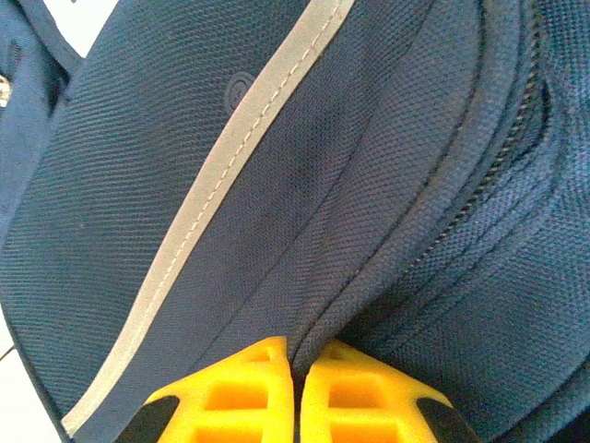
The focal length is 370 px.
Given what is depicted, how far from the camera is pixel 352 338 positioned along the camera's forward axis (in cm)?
8.6

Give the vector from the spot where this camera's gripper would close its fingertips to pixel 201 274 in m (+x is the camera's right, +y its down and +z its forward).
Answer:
(-0.035, -0.016, 0.039)

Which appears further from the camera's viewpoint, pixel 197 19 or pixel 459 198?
pixel 197 19

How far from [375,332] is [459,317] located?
0.73 inches

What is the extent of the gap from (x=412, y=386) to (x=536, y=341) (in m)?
0.030

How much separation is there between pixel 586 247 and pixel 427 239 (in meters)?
0.033

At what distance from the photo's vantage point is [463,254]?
72mm

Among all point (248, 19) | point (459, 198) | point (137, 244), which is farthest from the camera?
point (137, 244)

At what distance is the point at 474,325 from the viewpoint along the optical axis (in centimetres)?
7.8

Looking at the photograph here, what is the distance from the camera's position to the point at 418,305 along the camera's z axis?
0.259 feet

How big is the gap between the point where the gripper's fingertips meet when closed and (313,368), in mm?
21

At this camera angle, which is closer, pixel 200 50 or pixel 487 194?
pixel 487 194

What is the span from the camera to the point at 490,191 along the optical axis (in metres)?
0.068

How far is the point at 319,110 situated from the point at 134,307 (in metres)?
0.114

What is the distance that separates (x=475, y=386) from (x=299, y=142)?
7.5 cm

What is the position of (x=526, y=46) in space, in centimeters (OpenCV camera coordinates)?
(3.9, -3.0, 6.1)

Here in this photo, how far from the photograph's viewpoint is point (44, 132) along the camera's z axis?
6.73 inches

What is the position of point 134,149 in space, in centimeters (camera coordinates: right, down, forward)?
(-6.1, -2.9, 14.0)

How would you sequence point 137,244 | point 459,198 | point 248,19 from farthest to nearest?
point 137,244 > point 248,19 > point 459,198

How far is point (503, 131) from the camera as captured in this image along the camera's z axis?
0.207 feet

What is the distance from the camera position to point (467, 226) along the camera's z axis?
0.069 metres

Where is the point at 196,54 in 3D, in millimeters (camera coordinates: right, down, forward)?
(-31, -55, 117)

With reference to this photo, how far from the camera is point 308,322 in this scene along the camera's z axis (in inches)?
3.03

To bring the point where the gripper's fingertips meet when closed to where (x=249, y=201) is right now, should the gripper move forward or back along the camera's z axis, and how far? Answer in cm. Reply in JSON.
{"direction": "forward", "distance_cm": 2.4}

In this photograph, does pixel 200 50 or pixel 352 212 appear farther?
pixel 200 50

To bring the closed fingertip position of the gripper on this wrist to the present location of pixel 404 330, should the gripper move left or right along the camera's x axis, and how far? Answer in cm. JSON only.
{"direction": "right", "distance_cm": 2.4}

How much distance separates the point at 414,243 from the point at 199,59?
9.2 cm
